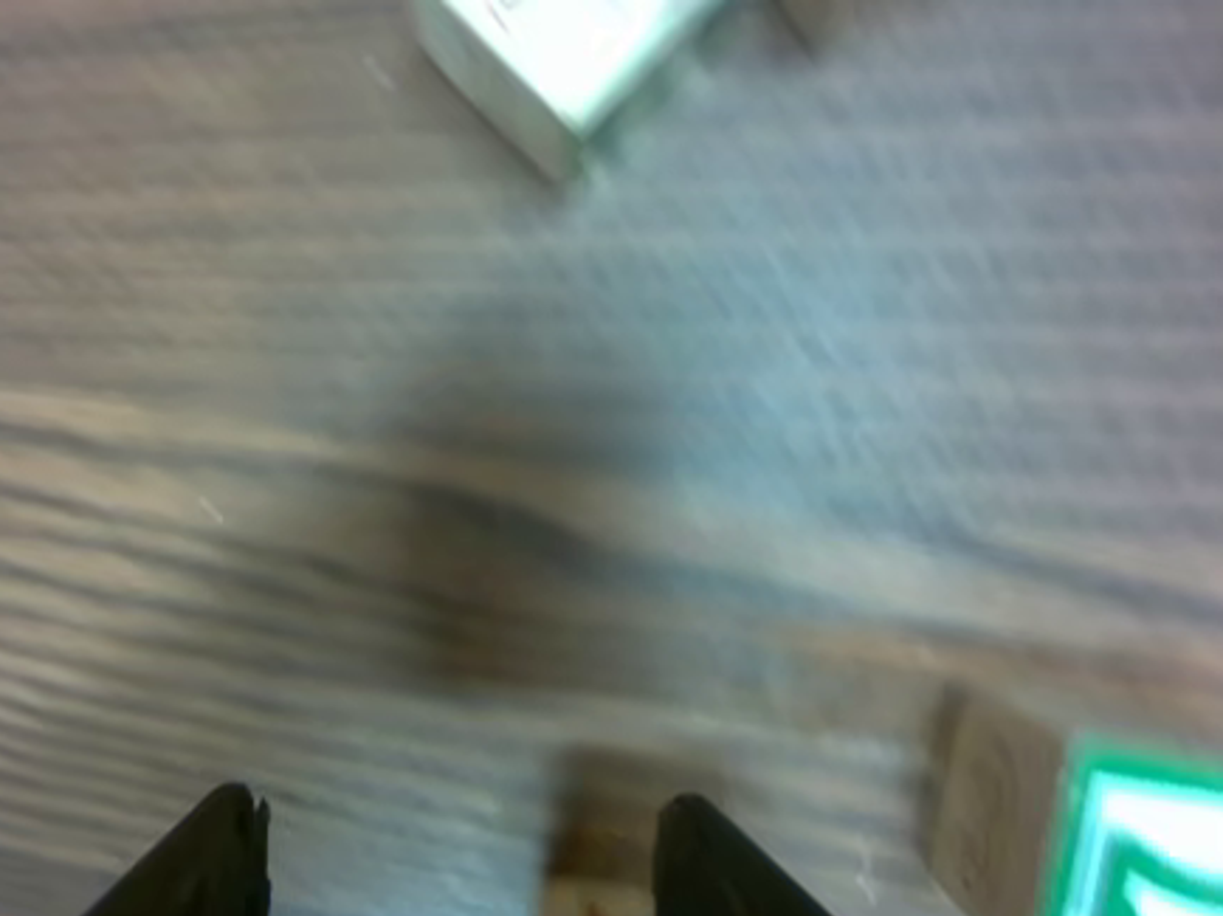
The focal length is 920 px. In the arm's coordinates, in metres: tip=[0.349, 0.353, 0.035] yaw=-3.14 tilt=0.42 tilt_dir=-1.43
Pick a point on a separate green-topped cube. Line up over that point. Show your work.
Separate green-topped cube: pixel (1142, 861)
Going straight down, the gripper lands at: (501, 736)
Error right in the picture ≈ 0.072 m
Error up in the picture ≈ -0.004 m
Picture right, in the arm's axes = (cos(yaw), sin(yaw)) = (cos(-3.14), sin(-3.14)) = (-1.000, -0.002)
Picture up, in the arm's axes = (-sin(yaw), cos(yaw)) = (0.002, -1.000)
Move = error right · picture right + error up · picture up = 0.072 · (-1.000, -0.002) + (-0.004) · (0.002, -1.000) = (-0.072, 0.004) m
Target = tip + move = (0.349, 0.353) + (-0.072, 0.004) = (0.277, 0.357) m
Length of the move = √((-0.072)² + 0.004²) = 0.072 m
Already lined up (within 0.02 m)? 0.072 ≥ 0.02, so no
